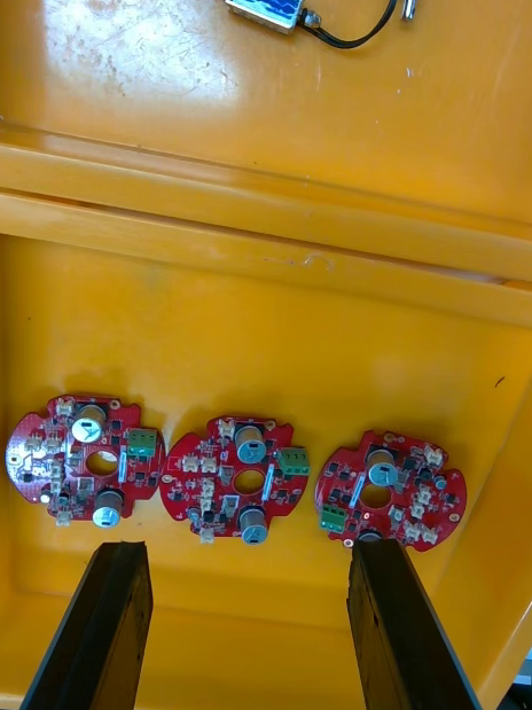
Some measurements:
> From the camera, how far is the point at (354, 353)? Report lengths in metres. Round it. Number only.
0.26
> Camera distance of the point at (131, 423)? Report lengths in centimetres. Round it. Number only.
26
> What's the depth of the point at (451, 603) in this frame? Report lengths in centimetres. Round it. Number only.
31
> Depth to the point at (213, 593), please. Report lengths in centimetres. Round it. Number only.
33
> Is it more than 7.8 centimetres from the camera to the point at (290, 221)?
Yep
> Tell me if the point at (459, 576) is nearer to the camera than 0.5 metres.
Yep
